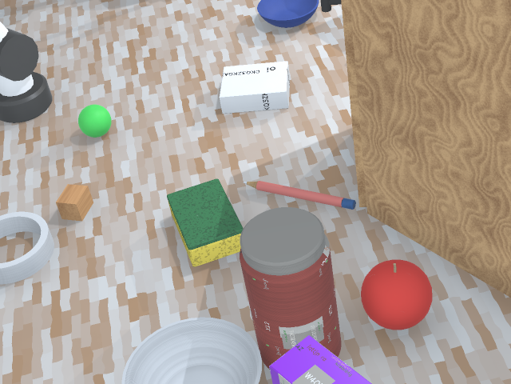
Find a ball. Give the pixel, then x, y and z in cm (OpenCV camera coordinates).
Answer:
[94,121], at (-20.6, -9.0, 114.6)

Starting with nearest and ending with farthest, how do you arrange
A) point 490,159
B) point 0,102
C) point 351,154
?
point 490,159
point 351,154
point 0,102

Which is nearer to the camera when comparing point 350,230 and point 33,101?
point 350,230

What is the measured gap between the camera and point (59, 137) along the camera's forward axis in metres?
1.189

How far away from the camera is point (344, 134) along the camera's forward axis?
1105 millimetres

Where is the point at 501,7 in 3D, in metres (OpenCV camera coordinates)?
(0.189, -0.141, 0.688)

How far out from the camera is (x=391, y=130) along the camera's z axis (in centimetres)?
87.7

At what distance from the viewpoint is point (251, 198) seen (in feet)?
3.406

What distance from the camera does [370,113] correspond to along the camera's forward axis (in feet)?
2.918

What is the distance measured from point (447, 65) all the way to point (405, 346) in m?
0.266

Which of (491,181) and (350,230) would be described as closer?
(491,181)

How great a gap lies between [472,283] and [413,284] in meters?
0.096

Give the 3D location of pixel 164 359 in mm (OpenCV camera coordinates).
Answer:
(-87, 159, 853)

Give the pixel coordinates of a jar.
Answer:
(289, 282)

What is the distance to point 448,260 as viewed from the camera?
919 millimetres

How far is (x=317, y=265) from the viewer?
2.467ft

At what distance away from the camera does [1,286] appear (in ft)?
3.234

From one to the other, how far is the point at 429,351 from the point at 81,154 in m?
0.537

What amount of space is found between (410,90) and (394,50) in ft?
0.135
